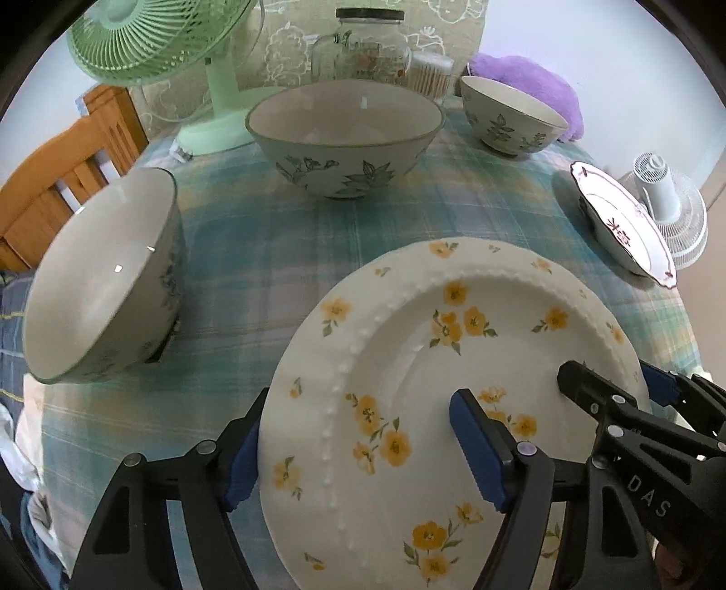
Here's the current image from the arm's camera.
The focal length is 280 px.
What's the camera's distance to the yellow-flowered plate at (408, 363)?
Roughly 12.2 cm.
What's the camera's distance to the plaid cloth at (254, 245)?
Roughly 16.8 cm.
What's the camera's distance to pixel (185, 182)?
Roughly 20.2 cm.
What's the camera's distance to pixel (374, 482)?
Roughly 9.9 cm.
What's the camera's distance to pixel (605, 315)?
Roughly 11.8 cm.
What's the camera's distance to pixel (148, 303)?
Roughly 8.5 cm.
